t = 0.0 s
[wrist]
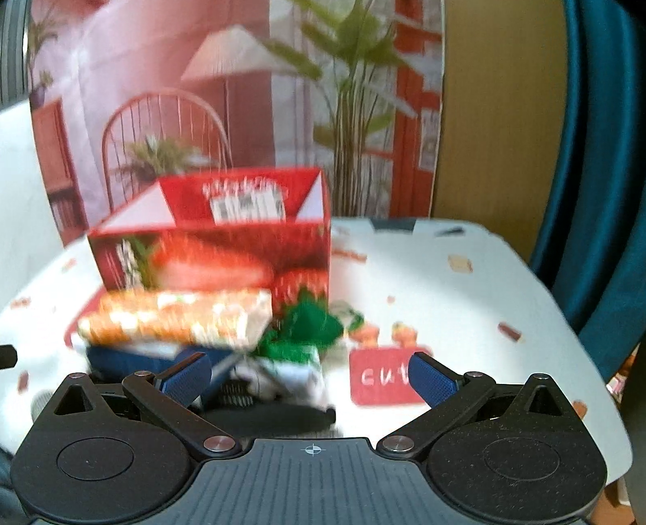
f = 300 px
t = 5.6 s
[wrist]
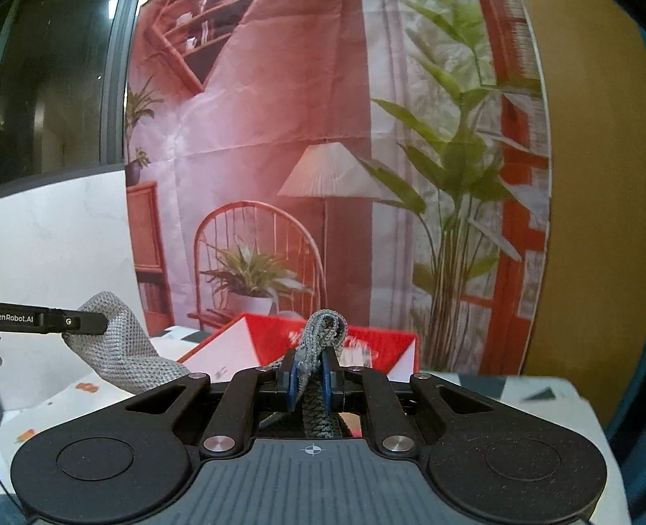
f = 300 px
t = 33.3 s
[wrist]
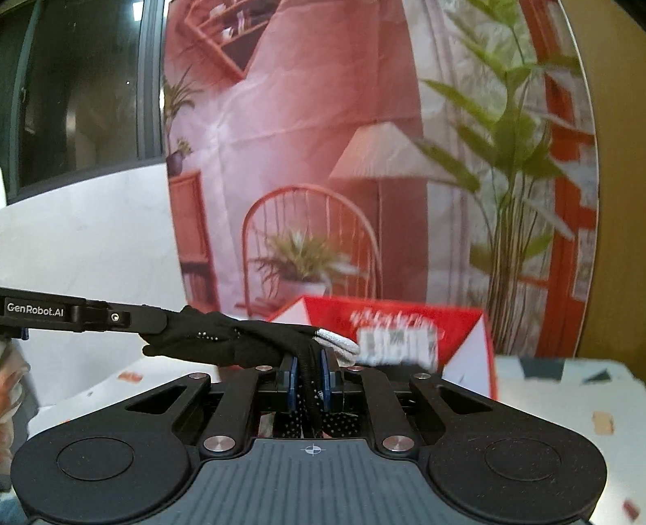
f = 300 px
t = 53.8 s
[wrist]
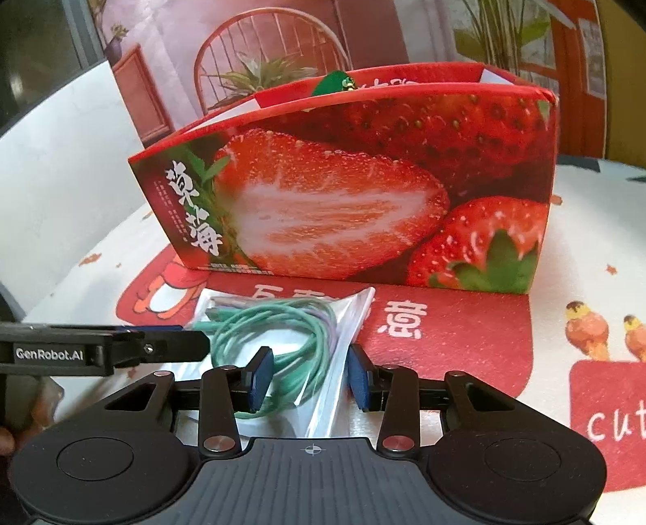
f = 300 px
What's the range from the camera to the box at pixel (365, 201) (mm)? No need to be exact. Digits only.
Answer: 174
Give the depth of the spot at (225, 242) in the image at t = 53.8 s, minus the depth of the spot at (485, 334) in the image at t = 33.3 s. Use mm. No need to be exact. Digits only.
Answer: -106
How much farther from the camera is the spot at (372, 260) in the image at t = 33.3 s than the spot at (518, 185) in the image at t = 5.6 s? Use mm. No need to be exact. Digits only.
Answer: 196
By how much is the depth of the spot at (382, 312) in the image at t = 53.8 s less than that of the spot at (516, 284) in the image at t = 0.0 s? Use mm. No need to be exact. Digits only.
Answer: 228
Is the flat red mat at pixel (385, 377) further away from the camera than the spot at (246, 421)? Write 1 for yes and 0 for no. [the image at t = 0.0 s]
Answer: 1
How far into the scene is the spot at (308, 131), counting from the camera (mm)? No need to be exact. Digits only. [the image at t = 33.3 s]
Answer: 705
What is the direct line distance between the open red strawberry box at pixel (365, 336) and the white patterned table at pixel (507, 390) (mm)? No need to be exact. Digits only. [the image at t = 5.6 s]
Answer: 317
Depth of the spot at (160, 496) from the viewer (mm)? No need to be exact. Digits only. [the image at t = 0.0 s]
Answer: 34
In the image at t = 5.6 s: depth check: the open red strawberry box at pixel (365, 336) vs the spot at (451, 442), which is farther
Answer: open red strawberry box at pixel (365, 336)
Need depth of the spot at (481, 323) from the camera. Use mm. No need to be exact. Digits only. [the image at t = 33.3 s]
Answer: 388
